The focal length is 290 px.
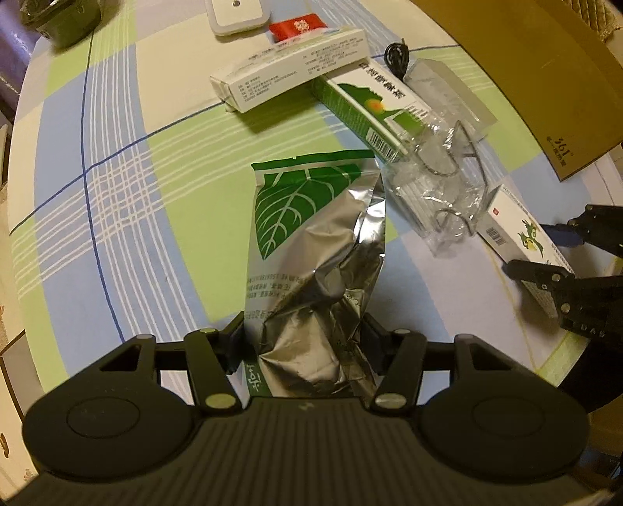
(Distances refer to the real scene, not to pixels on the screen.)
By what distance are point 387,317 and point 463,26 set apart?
35.6 centimetres

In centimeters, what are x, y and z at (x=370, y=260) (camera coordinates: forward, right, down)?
(12.5, 2.8, 0.5)

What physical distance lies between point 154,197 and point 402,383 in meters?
0.213

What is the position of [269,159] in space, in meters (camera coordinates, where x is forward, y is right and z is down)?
(0.216, -0.029, -0.069)

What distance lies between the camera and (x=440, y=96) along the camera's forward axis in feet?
0.794

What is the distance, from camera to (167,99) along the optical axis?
22.6 cm

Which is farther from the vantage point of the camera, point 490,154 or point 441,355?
point 490,154

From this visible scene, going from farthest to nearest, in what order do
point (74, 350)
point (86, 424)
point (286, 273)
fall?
point (74, 350) > point (286, 273) > point (86, 424)

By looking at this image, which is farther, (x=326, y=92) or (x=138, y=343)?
(x=326, y=92)

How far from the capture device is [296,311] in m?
0.114

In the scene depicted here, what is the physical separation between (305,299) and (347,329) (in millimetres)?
23

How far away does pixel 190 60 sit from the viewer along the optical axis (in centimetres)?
23.8

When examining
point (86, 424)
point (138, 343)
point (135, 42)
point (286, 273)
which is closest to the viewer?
point (86, 424)

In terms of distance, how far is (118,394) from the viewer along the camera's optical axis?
0.175 feet

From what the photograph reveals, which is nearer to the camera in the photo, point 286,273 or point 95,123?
point 286,273

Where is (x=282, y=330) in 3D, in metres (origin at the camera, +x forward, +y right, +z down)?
(0.114, -0.010, 0.033)

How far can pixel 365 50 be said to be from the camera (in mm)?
193

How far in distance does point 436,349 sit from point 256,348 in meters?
0.071

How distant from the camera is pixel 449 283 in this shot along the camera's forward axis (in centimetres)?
20.0

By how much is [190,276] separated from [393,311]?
0.144 meters

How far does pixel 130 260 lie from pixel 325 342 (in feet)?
0.539

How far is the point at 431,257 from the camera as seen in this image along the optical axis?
8.04 inches

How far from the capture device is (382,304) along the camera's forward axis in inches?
7.68
